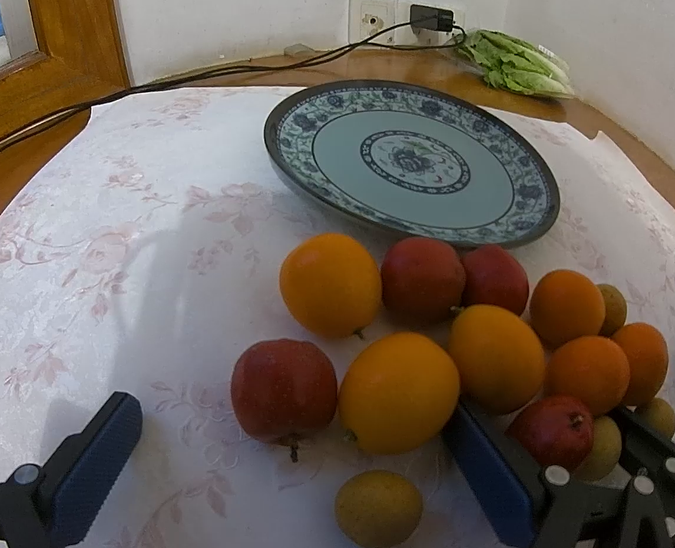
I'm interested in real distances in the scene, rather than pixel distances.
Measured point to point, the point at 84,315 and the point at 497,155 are 26.0 centimetres apart.
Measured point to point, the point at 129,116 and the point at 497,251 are 31.6 centimetres apart.
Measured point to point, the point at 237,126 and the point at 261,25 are 28.7 centimetres apart.
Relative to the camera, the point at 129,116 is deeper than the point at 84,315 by 14.8 centimetres.
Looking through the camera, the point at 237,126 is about 24.4 centimetres away.
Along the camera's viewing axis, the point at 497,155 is 22.6 centimetres out.
